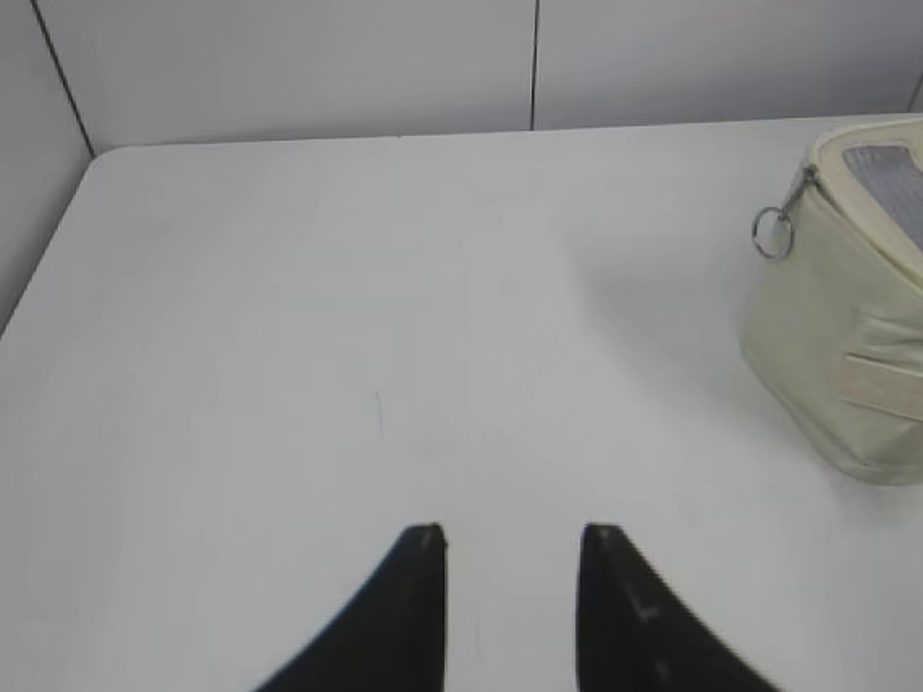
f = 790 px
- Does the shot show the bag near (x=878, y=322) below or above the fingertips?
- In the shot, the bag near (x=878, y=322) is above the fingertips.
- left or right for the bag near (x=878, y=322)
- The bag lies to the gripper's right.
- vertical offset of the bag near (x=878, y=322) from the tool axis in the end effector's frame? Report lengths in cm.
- In the gripper's own frame, the vertical correction needed to align with the bag near (x=878, y=322) is 3.9 centimeters down.
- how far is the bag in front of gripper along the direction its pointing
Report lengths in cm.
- The remaining forward travel before the fingers are even with the bag is 25.0 centimeters.
